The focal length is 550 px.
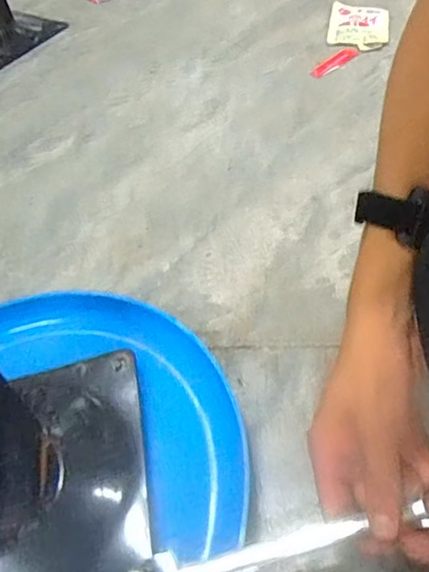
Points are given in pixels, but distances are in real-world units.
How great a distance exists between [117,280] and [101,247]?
0.152ft

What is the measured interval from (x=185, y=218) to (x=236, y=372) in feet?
0.575

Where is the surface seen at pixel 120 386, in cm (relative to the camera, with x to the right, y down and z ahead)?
(-6.7, 6.9, 43.4)

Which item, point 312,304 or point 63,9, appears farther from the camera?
point 63,9

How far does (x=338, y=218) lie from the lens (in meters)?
0.530

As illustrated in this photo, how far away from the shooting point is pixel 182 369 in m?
0.444

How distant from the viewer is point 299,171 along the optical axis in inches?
22.67

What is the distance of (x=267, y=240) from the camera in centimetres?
52.2

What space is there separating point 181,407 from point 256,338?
0.267ft

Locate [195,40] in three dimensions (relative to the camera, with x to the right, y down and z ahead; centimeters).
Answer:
(-3.0, -36.7, 77.1)

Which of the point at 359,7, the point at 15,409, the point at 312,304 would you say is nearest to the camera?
the point at 15,409

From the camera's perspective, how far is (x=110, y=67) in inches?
29.09

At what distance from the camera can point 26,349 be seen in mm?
474

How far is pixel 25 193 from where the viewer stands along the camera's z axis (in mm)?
602

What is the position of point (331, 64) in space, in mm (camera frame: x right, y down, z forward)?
(159, -299, 692)

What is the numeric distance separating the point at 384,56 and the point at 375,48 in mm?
23

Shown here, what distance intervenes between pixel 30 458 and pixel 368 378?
0.230 metres

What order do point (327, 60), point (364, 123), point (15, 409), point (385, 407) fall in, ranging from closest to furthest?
point (385, 407)
point (15, 409)
point (364, 123)
point (327, 60)

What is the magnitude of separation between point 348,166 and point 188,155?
18.0cm

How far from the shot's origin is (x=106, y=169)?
2.006ft

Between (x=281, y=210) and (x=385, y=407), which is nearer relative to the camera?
(x=385, y=407)

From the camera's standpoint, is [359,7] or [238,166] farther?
[359,7]

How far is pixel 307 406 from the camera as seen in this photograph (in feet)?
1.396
